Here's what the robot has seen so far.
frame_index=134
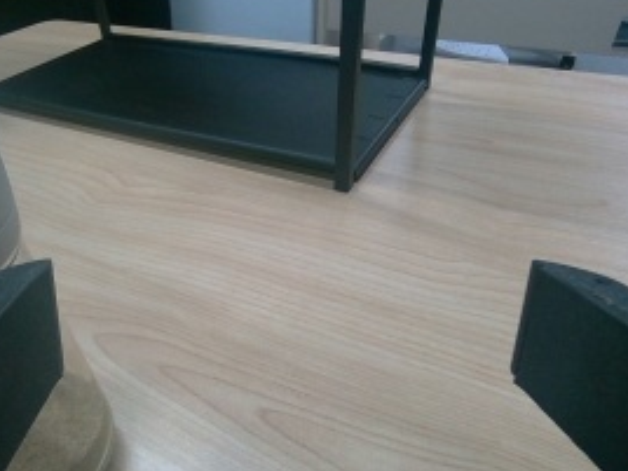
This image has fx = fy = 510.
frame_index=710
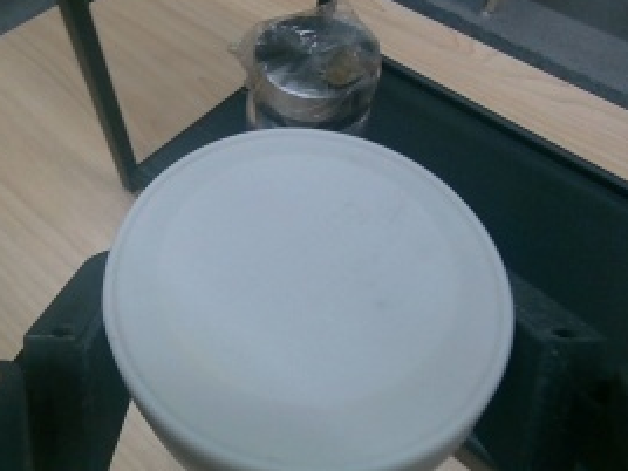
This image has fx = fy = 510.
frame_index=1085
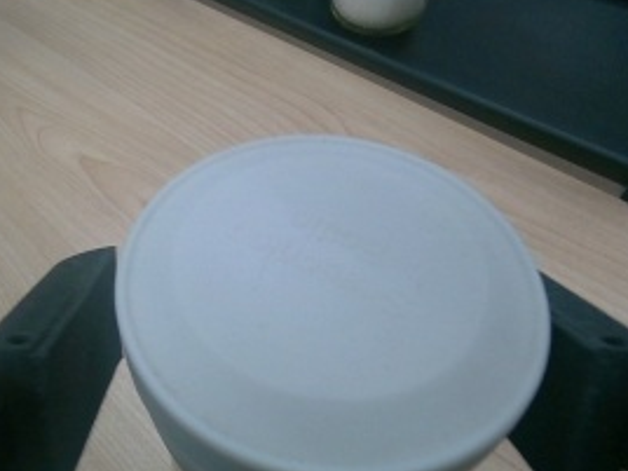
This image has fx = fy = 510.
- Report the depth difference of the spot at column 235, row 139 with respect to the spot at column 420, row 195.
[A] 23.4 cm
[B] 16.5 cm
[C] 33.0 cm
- A
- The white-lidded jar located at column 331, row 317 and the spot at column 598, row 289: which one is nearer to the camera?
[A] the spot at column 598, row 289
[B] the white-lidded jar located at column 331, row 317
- B
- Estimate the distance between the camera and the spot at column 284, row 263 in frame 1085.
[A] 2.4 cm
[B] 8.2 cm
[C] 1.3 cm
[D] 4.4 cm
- B
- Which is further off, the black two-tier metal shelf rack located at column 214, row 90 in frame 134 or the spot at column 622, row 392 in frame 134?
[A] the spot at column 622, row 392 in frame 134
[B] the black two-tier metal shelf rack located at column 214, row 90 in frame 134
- B
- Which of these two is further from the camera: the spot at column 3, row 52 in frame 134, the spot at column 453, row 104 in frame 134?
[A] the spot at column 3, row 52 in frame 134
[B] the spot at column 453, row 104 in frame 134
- A
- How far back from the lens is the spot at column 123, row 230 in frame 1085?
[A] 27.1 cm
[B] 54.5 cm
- A
